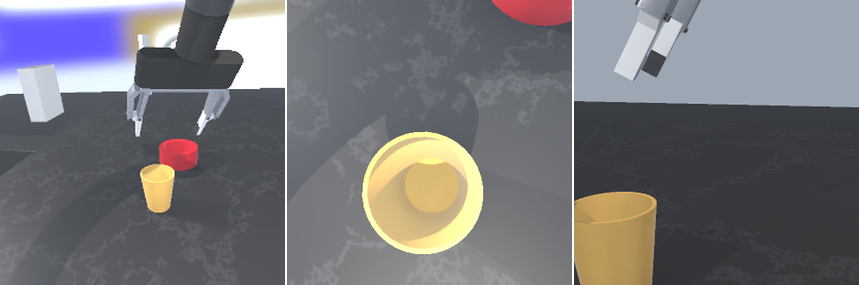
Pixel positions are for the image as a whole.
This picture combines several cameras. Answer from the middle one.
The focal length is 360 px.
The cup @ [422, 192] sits 0.289m from the camera.
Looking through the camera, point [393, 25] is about 0.304m away.
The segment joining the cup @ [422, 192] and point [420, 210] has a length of 0.014m.
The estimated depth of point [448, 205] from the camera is 0.286m.
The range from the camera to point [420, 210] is 0.288m.
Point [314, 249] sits 0.296m from the camera.
